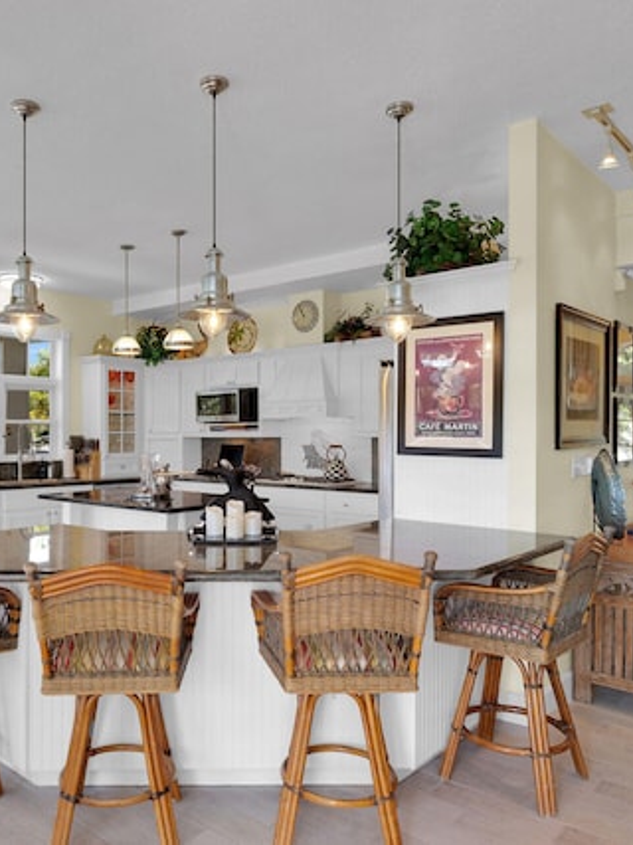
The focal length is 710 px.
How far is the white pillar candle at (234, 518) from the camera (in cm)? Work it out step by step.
Edges: (234, 499), (233, 541)
True size: about 17.3 cm
Size in pixels = sqrt((234 - 233)^2 + (541 - 499)^2) = 42 px
Depth = focal length * true size / size in pixels = 710 * 17.3 / 42 = 292.5 cm
